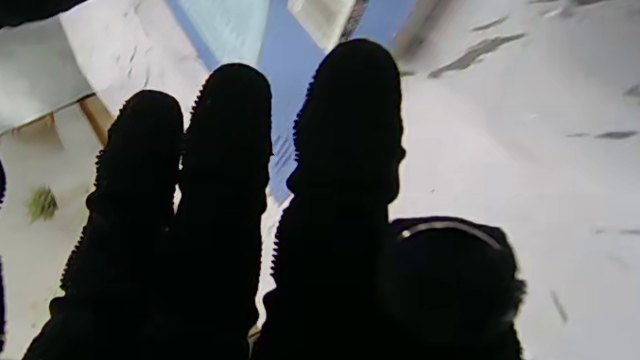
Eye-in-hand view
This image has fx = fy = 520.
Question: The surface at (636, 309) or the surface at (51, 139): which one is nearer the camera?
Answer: the surface at (636, 309)

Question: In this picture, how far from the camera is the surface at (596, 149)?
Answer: 12.3 cm

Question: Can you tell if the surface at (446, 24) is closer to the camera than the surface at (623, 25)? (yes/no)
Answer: no

